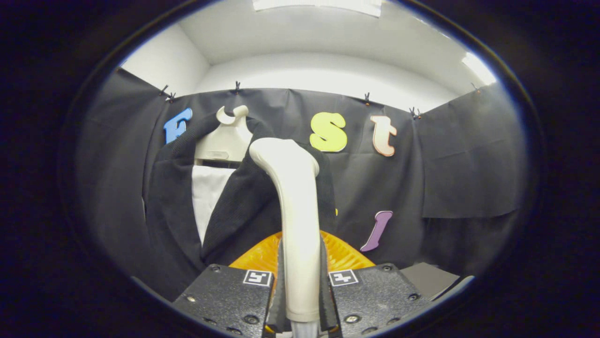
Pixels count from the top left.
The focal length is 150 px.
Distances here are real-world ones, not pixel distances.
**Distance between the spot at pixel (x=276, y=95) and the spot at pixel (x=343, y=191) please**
67.1 centimeters

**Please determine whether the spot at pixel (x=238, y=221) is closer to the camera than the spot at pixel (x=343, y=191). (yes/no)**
Yes

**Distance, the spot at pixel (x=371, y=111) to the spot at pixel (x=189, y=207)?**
95.6 centimeters

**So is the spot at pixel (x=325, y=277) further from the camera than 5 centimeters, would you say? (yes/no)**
Yes

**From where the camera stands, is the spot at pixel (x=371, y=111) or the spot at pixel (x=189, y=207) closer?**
The spot at pixel (x=189, y=207)

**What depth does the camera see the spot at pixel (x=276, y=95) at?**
72.3 centimeters

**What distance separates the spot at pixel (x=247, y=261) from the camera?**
8.1 centimeters

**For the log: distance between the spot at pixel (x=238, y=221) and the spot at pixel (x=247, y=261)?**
12.2 centimeters

